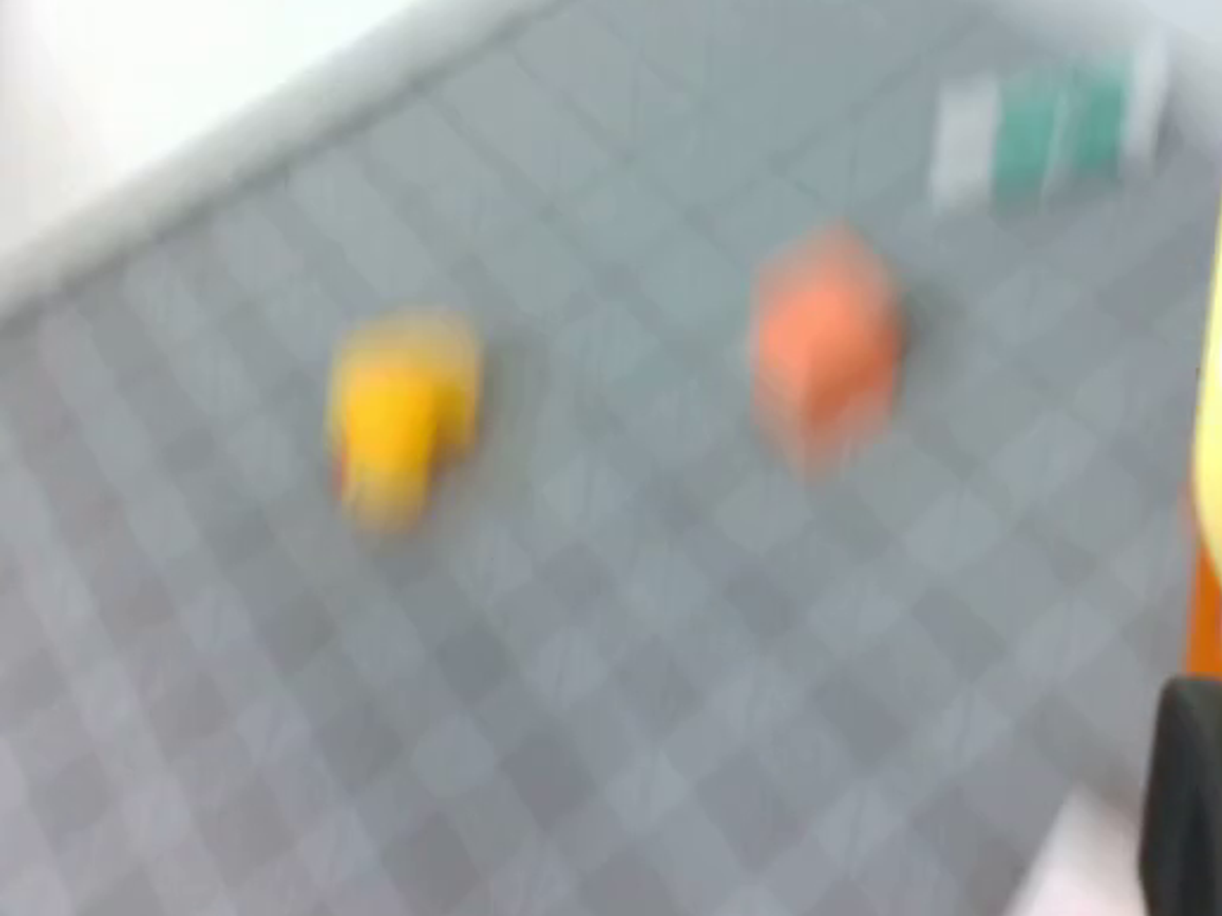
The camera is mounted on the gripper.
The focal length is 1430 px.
will need to grip the yellow duck, how wide is it
[A] 50 mm
[B] 25 mm
Answer: [A] 50 mm
How far away from the viewer does the yellow duck sit?
[A] 503 mm
[B] 946 mm
[C] 267 mm
Answer: [A] 503 mm
